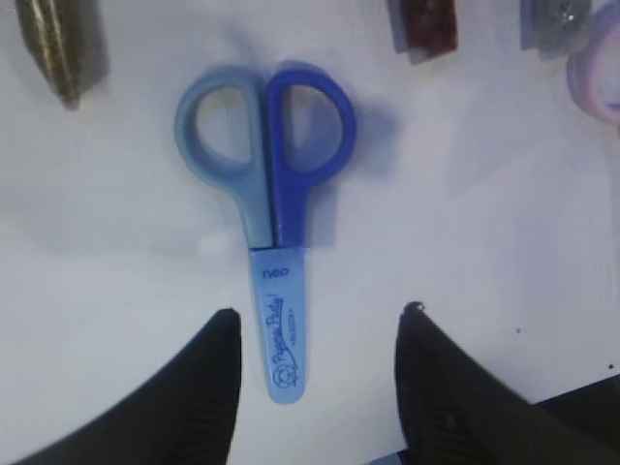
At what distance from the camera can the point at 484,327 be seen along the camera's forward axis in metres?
0.183

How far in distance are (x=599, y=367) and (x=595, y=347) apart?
0.012 metres

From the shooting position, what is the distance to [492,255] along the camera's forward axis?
0.170m

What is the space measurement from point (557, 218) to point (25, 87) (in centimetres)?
17.2

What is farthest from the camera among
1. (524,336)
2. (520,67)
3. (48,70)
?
(524,336)

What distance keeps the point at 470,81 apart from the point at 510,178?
36mm

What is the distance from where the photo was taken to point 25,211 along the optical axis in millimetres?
148

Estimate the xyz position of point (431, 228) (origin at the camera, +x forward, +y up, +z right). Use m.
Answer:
(0.163, -0.004, 0.041)

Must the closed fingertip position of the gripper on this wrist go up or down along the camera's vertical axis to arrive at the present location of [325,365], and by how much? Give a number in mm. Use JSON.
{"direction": "down", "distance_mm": 26}

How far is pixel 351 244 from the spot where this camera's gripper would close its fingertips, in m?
0.049

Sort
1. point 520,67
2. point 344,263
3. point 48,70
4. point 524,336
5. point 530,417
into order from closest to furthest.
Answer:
point 530,417
point 48,70
point 520,67
point 344,263
point 524,336

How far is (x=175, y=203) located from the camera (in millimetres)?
152

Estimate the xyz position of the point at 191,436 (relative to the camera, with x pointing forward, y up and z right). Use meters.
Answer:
(0.077, -0.035, -0.019)

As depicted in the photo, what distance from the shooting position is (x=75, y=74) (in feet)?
0.412

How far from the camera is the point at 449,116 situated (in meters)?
0.148

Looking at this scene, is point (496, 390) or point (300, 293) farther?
point (300, 293)

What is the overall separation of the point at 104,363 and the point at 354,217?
0.346ft

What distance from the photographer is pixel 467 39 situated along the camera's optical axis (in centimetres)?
13.9

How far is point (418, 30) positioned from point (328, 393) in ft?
0.449

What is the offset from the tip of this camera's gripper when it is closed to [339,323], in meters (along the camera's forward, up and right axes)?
(0.056, -0.008, 0.008)

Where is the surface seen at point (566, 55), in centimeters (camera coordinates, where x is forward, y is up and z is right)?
(14.3, 4.8, 7.6)

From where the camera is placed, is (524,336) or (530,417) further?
(524,336)

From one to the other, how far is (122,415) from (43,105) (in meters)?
0.100

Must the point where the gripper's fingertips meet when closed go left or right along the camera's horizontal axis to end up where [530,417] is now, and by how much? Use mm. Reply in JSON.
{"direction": "right", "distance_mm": 31}

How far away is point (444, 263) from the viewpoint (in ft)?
0.557

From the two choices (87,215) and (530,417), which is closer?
(530,417)

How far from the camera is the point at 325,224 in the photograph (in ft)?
0.522
